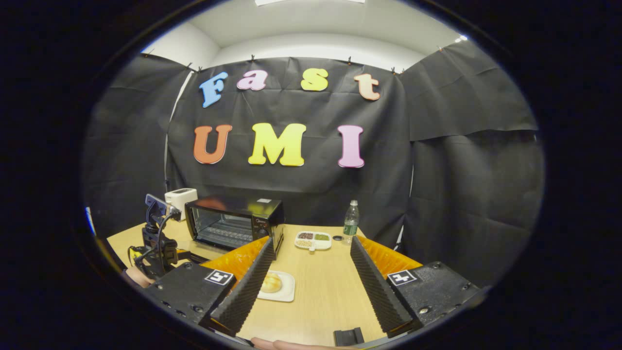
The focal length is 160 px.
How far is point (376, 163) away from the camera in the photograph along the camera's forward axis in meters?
0.975

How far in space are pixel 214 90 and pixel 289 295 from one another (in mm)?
1488

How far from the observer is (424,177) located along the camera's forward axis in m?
0.815

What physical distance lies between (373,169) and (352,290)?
829 millimetres

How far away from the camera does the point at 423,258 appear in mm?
669

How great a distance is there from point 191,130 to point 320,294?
4.504 feet

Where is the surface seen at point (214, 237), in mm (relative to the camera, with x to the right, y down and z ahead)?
(-395, 272, 493)

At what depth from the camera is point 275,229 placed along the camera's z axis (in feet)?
1.718

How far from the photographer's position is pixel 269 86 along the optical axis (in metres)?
0.926

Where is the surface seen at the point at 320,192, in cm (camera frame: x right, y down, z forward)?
(5.2, 9.8, 96.0)

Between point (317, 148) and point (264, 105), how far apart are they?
1.669 ft

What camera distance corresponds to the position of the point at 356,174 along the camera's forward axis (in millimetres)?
967

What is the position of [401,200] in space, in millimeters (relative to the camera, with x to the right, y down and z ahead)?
(635, 174, 967)

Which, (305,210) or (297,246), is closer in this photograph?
(297,246)

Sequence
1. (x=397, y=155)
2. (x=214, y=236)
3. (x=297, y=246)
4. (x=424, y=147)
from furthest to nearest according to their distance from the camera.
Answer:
(x=397, y=155) → (x=424, y=147) → (x=297, y=246) → (x=214, y=236)

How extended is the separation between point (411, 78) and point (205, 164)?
1.766 m

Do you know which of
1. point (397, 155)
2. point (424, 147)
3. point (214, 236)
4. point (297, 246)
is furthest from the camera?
point (397, 155)

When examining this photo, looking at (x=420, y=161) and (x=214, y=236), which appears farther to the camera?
(x=420, y=161)

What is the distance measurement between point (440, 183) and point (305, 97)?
1.064m

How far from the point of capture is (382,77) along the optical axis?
0.946m

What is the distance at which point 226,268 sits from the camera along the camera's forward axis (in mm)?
79

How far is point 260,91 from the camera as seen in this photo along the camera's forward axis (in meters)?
0.921

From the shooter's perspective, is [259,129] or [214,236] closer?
[214,236]
